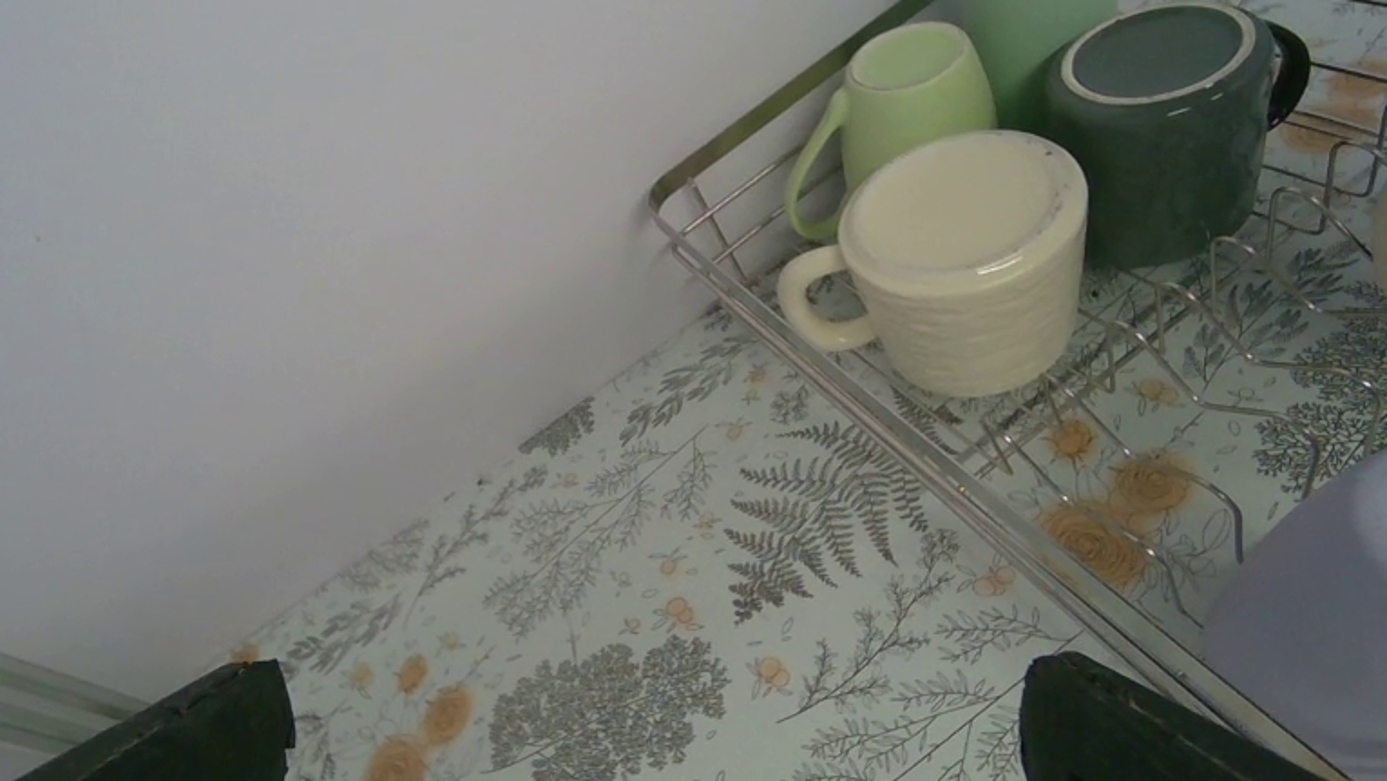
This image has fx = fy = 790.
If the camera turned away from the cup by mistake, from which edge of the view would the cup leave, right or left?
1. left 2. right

2. right

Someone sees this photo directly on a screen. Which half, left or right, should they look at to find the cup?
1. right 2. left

1. right

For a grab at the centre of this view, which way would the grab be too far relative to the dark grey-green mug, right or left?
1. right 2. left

2. left

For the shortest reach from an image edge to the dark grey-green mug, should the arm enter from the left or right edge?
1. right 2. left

1. right

